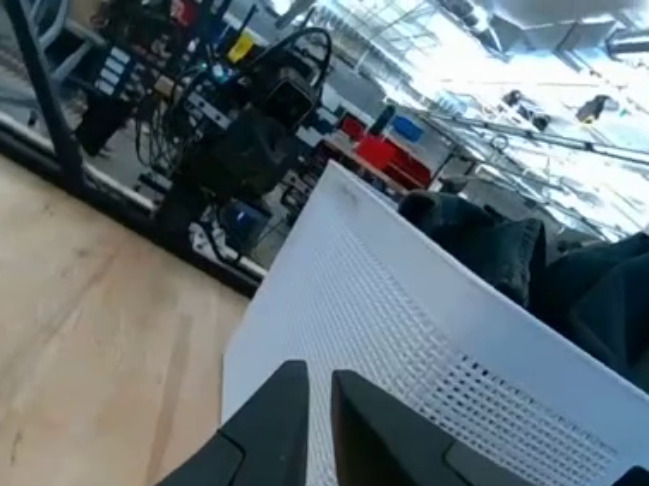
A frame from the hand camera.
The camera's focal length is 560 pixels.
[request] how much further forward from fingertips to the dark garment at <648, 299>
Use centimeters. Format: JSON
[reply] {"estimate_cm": 24.6}
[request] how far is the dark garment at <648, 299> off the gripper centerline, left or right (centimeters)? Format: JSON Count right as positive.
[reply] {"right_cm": 24.6}
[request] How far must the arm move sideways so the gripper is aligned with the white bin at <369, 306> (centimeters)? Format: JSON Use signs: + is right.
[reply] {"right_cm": 4.5}
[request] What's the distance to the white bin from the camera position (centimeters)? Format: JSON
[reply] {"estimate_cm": 27.6}
